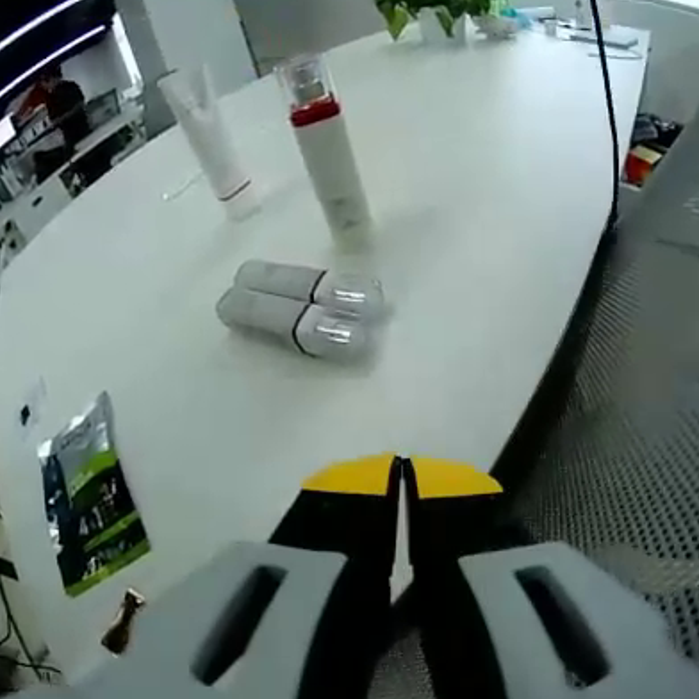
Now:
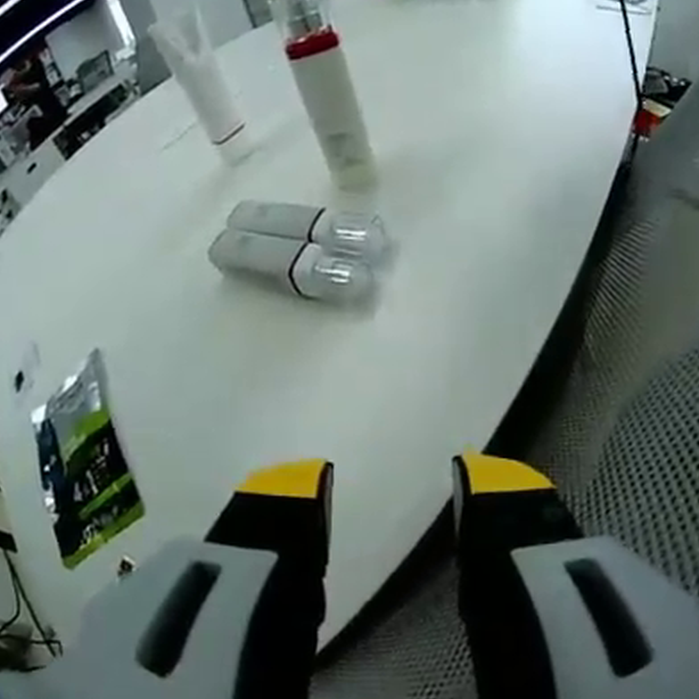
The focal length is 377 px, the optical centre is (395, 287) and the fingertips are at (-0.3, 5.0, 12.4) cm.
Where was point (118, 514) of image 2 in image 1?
[124, 549]
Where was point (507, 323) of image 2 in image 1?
[498, 375]
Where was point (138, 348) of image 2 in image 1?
[145, 395]
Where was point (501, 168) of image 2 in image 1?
[494, 227]
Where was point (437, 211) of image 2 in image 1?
[433, 271]
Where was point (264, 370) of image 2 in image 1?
[269, 421]
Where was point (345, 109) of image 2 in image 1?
[345, 176]
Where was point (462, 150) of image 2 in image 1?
[458, 206]
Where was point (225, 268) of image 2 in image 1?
[232, 324]
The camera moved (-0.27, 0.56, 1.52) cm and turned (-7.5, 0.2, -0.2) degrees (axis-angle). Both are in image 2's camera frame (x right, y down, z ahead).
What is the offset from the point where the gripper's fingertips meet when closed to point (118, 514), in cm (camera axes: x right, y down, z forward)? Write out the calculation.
Same point in image 1: (124, 549)
Lens distortion: too large to triangulate
Estimated depth ≈ 15.9 cm
Right of the camera ≈ -17.9 cm
Down from the camera ≈ 14.7 cm
From the fingertips = (right, down, depth) - fingertips = (-17.9, 14.7, 15.9) - (-0.3, 5.0, 12.4) = (-17.6, 9.7, 3.5) cm
If I closed now, would that point be between the fingertips? no
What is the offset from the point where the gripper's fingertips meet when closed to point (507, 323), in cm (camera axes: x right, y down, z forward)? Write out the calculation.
Same point in image 1: (498, 375)
Lens distortion: too large to triangulate
Estimated depth ≈ 20.0 cm
Right of the camera ≈ 6.1 cm
Down from the camera ≈ 2.0 cm
From the fingertips = (right, down, depth) - fingertips = (6.1, 2.0, 20.0) - (-0.3, 5.0, 12.4) = (6.4, -3.0, 7.6) cm
If I closed now, would that point be between the fingertips? no
